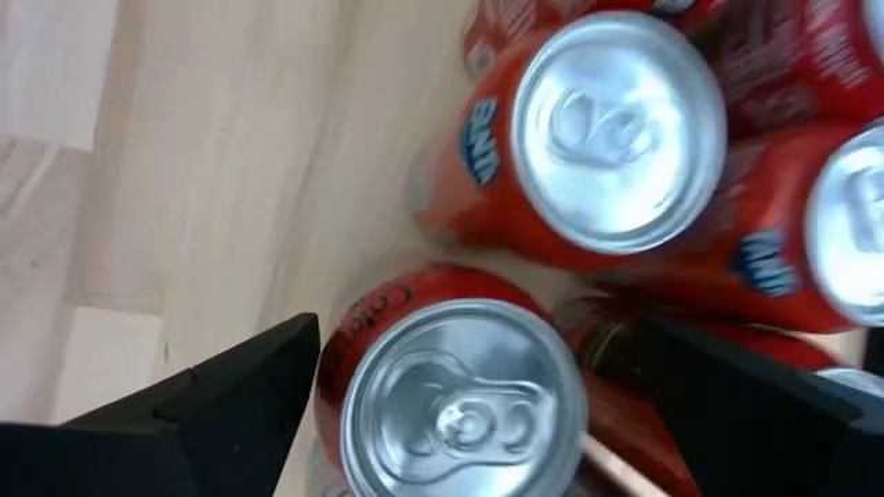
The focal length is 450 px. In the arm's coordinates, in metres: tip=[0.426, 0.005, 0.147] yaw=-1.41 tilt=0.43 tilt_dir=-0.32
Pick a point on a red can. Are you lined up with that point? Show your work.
Red can: at (456, 394)
Spot straight below the gripper: (482, 327)
Offset right in the image ≈ -0.011 m
Offset up in the image ≈ -0.011 m
Image right, in the arm's axes = (cos(yaw), sin(yaw)) = (cos(-1.41), sin(-1.41)) = (0.160, -0.987)
Image up, in the arm's axes = (-sin(yaw), cos(yaw)) = (0.987, 0.160)
Move = offset right × image right + offset up × image up = -0.011 × (0.160, -0.987) + (-0.011) × (0.987, 0.160) = (-0.013, 0.009) m
Target = tip + move = (0.426, 0.005) + (-0.013, 0.009) = (0.413, 0.014) m
Distance to move = √((-0.013)² + 0.009²) = 0.016 m
Lined up (within 0.02 m)? 0.016 < 0.02, so yes
